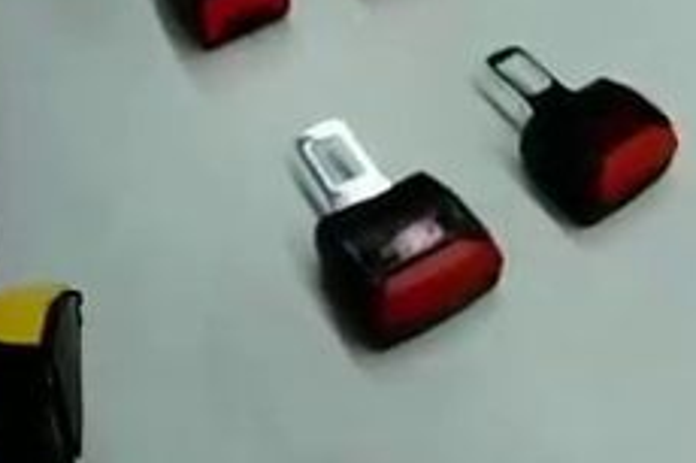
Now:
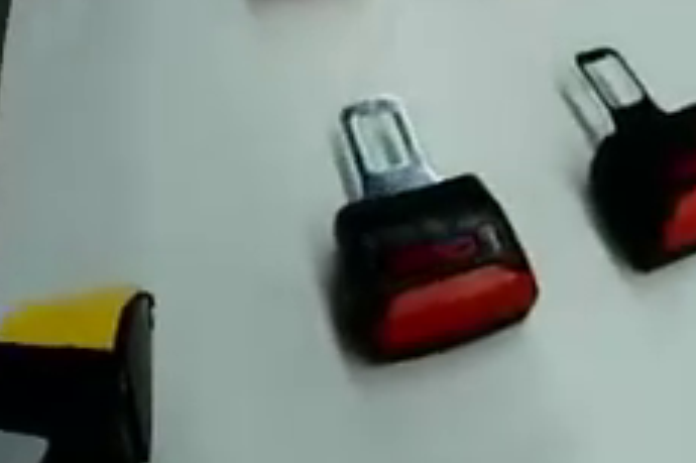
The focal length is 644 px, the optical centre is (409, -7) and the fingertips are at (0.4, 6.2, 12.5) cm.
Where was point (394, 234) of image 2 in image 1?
[370, 235]
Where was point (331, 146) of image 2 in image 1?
[291, 172]
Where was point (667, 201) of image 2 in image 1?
[593, 164]
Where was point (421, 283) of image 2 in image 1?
[401, 271]
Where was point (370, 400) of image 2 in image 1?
[379, 380]
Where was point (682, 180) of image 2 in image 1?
[602, 144]
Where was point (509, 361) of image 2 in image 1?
[491, 324]
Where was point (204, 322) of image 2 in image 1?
[217, 341]
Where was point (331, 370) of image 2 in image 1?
[338, 358]
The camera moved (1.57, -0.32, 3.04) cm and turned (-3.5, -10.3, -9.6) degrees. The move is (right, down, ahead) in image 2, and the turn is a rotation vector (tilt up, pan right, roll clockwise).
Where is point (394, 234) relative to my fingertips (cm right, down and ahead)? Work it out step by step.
Match in image 1: (370, 235)
Lens distortion: too large to triangulate
Depth by eye: about 17.2 cm
Right of the camera: about -0.4 cm
Down from the camera: about 6.8 cm
From the fingertips = (right, down, depth) - fingertips = (-0.4, 6.8, 17.2) - (0.4, 6.2, 12.5) = (-0.8, 0.6, 4.7) cm
Between the fingers? no
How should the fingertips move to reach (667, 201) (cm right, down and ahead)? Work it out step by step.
Match in image 1: (593, 164)
Lens distortion: too large to triangulate
Depth by eye: about 18.1 cm
Right of the camera: about 8.0 cm
Down from the camera: about 6.5 cm
From the fingertips = (right, down, depth) - fingertips = (8.0, 6.5, 18.1) - (0.4, 6.2, 12.5) = (7.6, 0.3, 5.6) cm
Between the fingers? no
